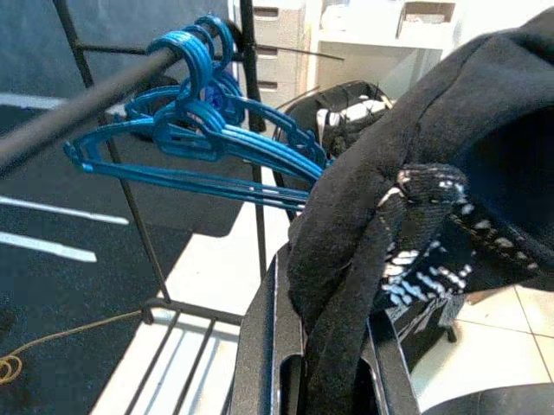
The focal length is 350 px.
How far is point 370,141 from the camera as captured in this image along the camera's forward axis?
0.079 m

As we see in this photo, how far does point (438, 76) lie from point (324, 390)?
75 mm

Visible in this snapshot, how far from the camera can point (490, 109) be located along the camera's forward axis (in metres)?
0.073

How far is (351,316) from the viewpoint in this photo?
0.064 m

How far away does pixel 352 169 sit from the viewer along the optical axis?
0.241 feet

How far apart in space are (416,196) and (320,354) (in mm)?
35

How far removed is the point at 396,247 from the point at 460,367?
3.432ft

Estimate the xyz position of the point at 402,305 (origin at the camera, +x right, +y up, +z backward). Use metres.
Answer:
(0.027, -0.021, -0.074)

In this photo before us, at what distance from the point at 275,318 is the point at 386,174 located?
36 millimetres

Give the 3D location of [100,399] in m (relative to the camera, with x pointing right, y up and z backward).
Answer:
(-0.436, -0.482, -0.869)

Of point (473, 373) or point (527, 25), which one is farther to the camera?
point (473, 373)

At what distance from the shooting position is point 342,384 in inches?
2.52

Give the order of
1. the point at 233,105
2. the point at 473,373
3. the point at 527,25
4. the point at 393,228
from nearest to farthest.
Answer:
the point at 393,228, the point at 527,25, the point at 233,105, the point at 473,373

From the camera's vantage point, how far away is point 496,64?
0.272ft

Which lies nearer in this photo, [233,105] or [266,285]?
[266,285]

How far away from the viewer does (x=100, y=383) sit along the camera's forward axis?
2.939 feet

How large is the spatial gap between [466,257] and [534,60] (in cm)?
5.3

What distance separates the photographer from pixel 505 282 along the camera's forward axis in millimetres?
81

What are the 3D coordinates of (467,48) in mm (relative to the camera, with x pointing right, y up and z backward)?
(51, 42, -93)

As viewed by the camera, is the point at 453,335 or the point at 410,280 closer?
the point at 410,280

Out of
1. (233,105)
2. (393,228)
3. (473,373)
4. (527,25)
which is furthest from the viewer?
(473,373)

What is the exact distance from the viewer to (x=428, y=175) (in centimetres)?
6.7

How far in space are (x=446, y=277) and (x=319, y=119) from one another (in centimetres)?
70.8
